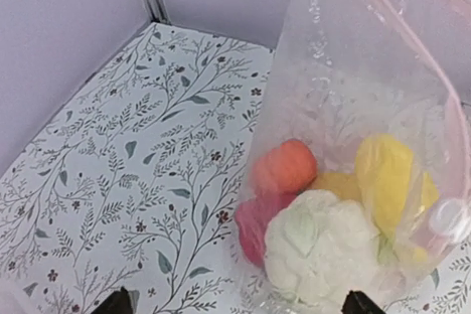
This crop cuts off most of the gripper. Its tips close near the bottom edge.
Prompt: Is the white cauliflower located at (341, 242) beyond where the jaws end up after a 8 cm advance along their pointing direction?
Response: Yes.

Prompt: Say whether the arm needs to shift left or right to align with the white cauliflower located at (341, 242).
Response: Confirmed: right.

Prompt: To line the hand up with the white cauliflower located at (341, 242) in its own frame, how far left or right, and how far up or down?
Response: Shift 8.1 cm to the right and 9.6 cm down.

